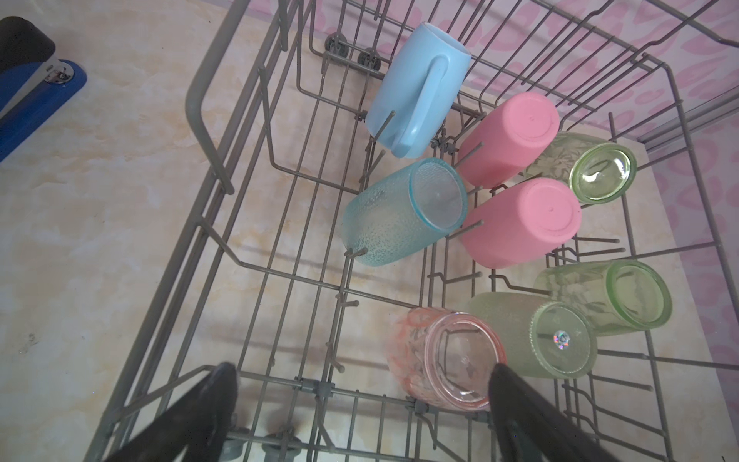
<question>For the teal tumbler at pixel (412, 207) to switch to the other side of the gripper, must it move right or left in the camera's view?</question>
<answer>left</answer>
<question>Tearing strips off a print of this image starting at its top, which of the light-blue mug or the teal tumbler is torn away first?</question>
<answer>the light-blue mug</answer>
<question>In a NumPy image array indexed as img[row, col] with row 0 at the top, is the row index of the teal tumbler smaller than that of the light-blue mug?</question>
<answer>no</answer>
